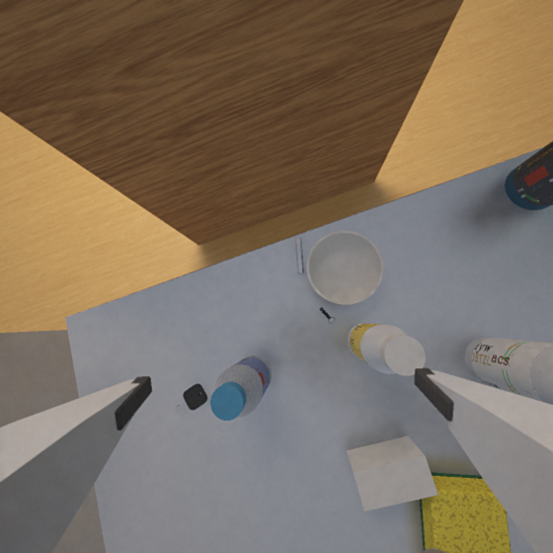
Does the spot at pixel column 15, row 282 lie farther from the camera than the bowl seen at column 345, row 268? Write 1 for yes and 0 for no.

1

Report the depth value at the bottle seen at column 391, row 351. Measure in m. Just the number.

0.205

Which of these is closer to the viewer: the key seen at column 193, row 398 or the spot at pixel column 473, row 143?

key seen at column 193, row 398

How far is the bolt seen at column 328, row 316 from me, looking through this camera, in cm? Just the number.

34.6

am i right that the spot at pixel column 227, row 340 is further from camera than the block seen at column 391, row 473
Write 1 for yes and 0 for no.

1

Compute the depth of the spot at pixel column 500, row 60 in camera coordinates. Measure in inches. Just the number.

46.0

